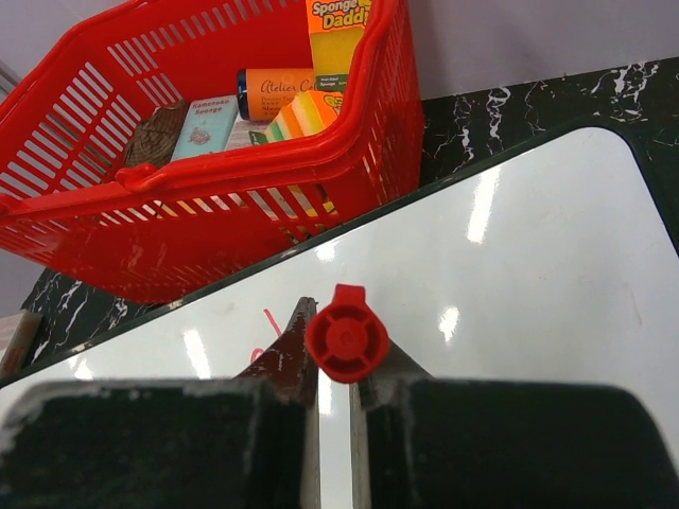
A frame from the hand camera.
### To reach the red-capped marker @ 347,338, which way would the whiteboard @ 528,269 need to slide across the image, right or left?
left

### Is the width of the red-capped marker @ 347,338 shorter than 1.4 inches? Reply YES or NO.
YES.

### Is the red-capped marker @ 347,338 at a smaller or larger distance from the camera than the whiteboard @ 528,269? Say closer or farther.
closer

